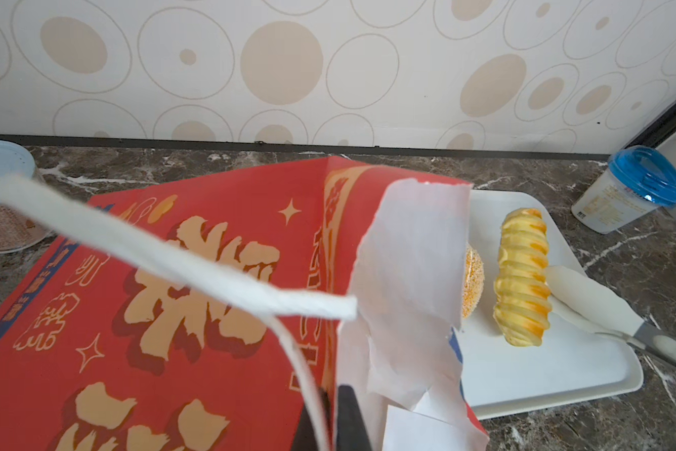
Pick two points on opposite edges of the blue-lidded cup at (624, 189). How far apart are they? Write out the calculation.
True size ≈ 9.3 cm
Edges: (611, 156), (636, 218)
Size in pixels = √((636 − 611)² + (218 − 156)²) = 67 px
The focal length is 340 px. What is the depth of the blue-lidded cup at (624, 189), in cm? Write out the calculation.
Distance from the camera = focal length × true size / size in pixels = 340 × 9.3 / 67 = 47.2 cm
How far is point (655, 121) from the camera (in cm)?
68.4
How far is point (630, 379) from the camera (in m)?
0.391
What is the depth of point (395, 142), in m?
0.576
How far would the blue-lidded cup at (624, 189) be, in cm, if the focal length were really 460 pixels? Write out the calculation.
Distance from the camera = focal length × true size / size in pixels = 460 × 9.3 / 67 = 63.9 cm
